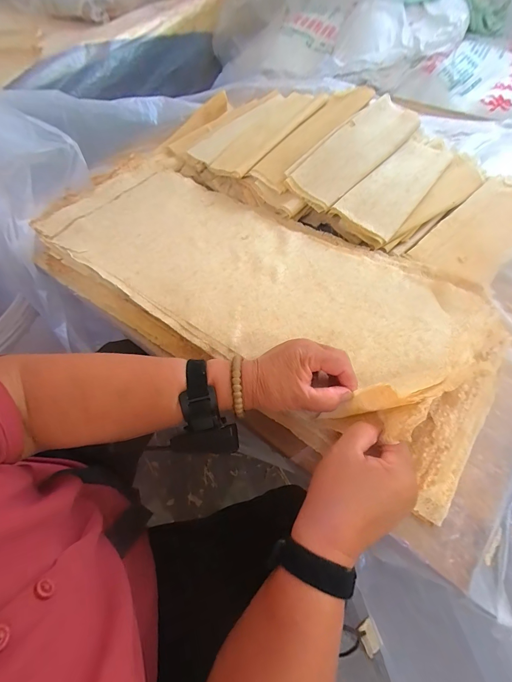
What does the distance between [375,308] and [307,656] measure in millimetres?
373

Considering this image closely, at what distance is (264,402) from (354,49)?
1421mm

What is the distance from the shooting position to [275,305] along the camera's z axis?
1.481ft

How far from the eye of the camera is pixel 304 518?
25.7 centimetres

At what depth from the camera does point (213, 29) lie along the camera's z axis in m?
1.15

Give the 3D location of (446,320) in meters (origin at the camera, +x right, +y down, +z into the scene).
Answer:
(0.256, -0.027, 0.419)

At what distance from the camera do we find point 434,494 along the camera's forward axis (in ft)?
1.03

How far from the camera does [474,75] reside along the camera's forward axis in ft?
3.38

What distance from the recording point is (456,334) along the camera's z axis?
40.1 cm

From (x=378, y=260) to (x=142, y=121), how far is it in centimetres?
68.3

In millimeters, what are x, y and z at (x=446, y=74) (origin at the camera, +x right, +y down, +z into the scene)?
(605, -843, 1012)

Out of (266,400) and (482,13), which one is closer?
(266,400)

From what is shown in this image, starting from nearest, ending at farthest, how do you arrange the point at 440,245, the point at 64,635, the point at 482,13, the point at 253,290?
the point at 64,635, the point at 253,290, the point at 440,245, the point at 482,13

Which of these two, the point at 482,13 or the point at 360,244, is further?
the point at 482,13

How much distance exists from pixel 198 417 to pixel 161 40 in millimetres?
1222

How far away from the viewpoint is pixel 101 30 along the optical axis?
2.999ft

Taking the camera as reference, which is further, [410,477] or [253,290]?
[253,290]

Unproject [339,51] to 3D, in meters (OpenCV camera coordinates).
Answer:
(0.307, -1.058, 1.171)

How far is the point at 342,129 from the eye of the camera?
22.89 inches

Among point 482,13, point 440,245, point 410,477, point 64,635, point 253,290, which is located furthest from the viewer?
point 482,13

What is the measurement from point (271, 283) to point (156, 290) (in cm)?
17.6

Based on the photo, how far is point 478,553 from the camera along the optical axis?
0.31 m

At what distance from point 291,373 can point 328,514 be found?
127 mm
